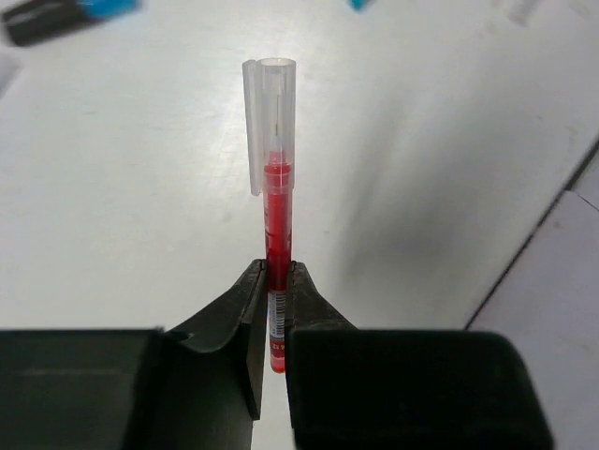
| direct distance point (132, 26)–point (394, 322) (millimeters) | 302 |
| point (132, 26) z-depth (millimeters) | 267 |
| distance from camera to point (394, 322) (millimeters) | 298 |
| d(point (190, 322), point (219, 164)) (millimeters) | 214 |
| point (190, 322) camera range (millimeters) | 85 |
